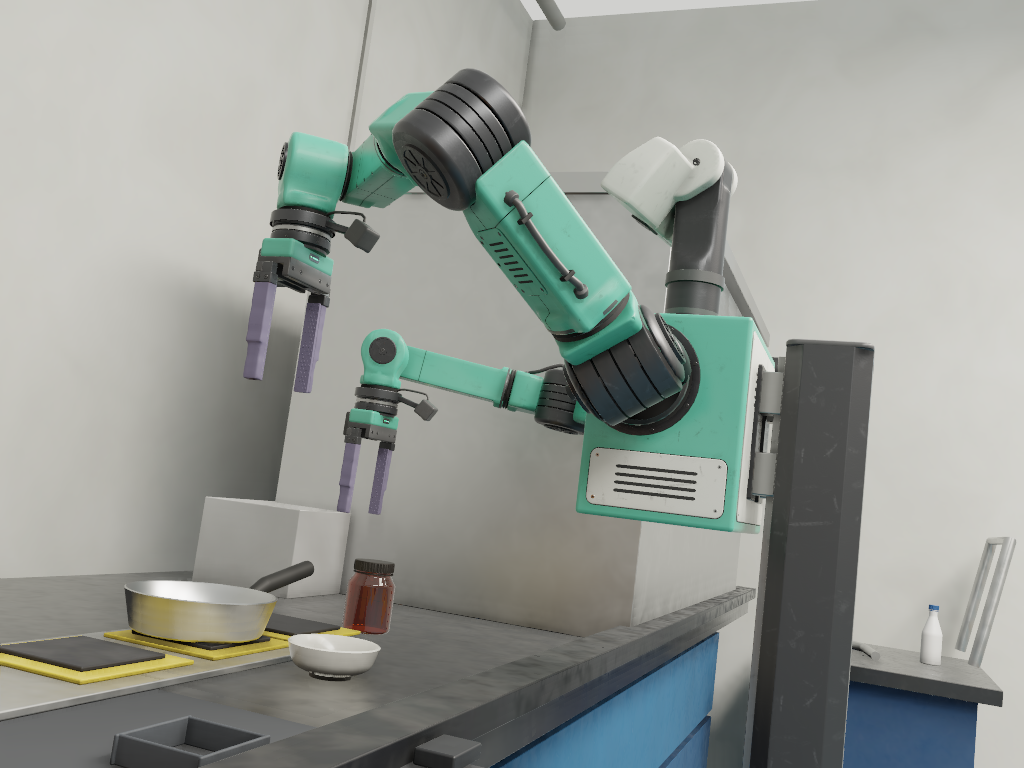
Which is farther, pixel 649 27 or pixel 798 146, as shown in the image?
pixel 649 27

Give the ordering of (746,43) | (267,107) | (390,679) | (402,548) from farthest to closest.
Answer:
(746,43) > (267,107) > (402,548) > (390,679)

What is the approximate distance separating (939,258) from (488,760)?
290.3cm

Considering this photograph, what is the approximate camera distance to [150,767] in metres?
0.610

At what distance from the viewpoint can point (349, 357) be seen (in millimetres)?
1811

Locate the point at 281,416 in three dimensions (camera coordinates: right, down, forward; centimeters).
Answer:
(-61.3, 8.6, 250.0)

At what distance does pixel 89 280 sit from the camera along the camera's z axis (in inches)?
73.34

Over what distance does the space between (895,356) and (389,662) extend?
8.624 ft

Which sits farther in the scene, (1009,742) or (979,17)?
(979,17)

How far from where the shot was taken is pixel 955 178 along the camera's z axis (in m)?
3.289

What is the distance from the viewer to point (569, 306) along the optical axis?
2.597 feet

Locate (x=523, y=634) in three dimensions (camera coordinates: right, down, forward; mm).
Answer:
(19, 405, 1518)

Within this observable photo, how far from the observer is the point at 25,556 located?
176.9cm

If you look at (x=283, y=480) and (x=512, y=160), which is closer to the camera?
(x=512, y=160)

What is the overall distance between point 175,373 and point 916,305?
2.466 metres

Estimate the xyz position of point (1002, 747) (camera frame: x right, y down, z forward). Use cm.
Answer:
(155.2, 115.0, 297.3)

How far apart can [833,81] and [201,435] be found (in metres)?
2.628

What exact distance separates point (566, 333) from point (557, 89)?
3290 mm

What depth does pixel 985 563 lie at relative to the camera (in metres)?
2.945

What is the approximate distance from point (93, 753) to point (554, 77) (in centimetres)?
362.8

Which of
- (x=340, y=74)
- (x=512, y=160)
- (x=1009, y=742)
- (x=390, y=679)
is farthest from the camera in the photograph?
(x=1009, y=742)

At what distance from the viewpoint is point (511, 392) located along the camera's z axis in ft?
4.685

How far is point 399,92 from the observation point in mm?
2962
